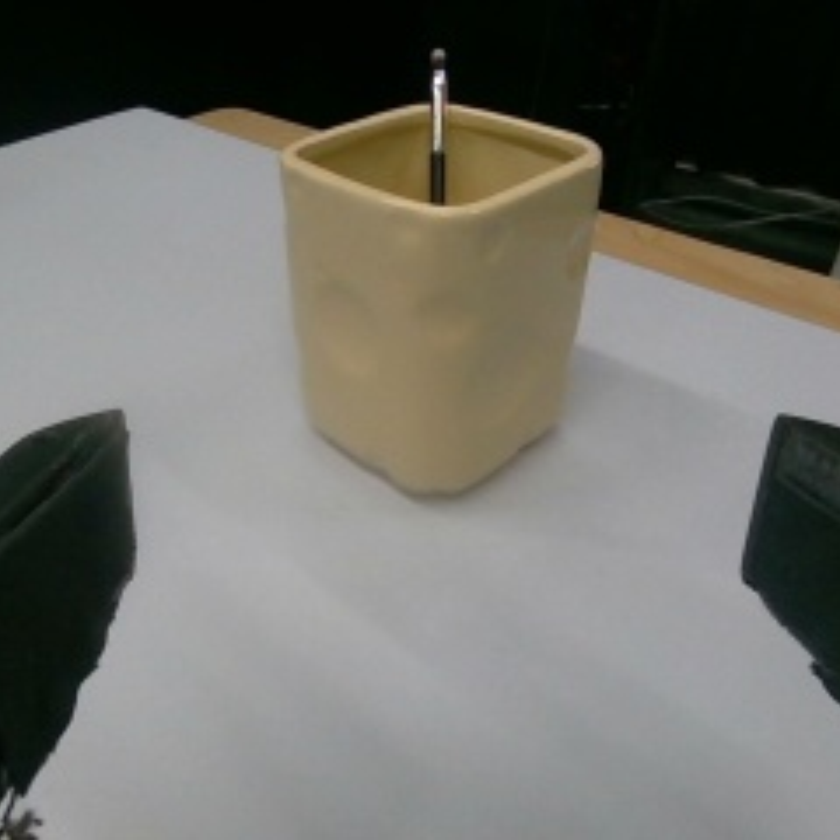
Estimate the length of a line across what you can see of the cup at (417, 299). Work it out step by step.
Real size ≈ 9.6 cm
Opposite edges: (292, 299), (579, 299)
Size in pixels = 579 - 292 = 287 px
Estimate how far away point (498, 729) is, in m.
0.203
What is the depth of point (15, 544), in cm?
6.8
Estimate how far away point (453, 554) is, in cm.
25.2
